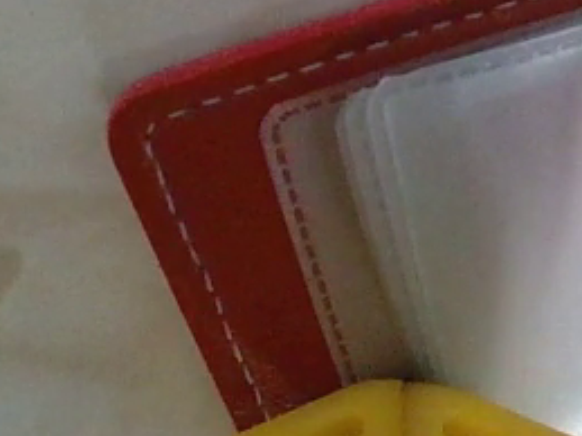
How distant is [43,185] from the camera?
3.18 inches

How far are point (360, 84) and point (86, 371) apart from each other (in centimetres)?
4.0

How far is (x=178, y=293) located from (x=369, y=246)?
0.019 meters

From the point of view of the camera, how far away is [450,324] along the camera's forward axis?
0.284 ft

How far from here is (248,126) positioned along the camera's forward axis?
0.078m

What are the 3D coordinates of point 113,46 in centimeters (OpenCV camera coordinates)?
(-1.5, -1.5, 7.6)

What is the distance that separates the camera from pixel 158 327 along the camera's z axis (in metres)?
0.090

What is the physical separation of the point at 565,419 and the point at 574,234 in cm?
2.2

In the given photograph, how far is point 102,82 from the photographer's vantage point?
7.7 centimetres

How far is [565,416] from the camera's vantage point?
0.303ft

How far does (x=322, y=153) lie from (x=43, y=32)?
2.6 cm

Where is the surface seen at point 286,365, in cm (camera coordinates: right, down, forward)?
(0.0, 1.4, 9.1)

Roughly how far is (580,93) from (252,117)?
0.096 ft

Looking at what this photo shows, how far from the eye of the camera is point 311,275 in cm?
8.5

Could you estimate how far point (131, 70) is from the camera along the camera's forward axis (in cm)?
7.7

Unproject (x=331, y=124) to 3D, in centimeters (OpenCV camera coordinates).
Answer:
(0.4, -0.8, 7.8)

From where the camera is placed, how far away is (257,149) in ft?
0.259

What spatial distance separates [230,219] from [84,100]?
1.7cm
